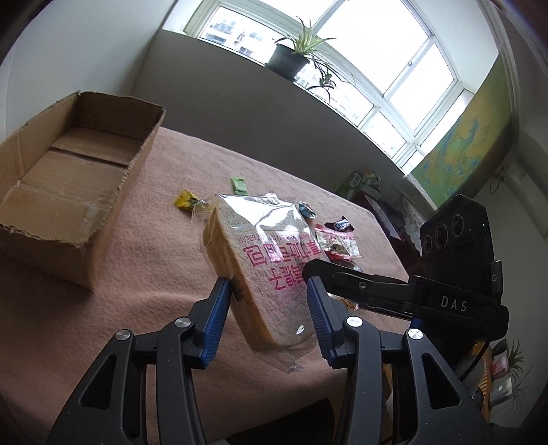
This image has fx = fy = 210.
depth of the bagged bread loaf at 263,260
Give it in millimetres. Answer in JSON.
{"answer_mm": 111}
I want to know how far the point at 272,161 is from the camera. Give it in millimetres. Answer in JSON.
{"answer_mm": 918}
What depth does the camera see the yellow candy at 185,199 at? Give it in millimetres. Answer in JSON.
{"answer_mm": 238}
In terms of distance to the camera, which is greater: the point at 288,178 or the green packet at 239,185? Answer in JSON.
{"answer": "point at 288,178"}
Measure the yellow candy at 185,199 to the bagged bread loaf at 263,260, straight line. Give it in millimetres. Answer in JSON.
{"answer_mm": 168}
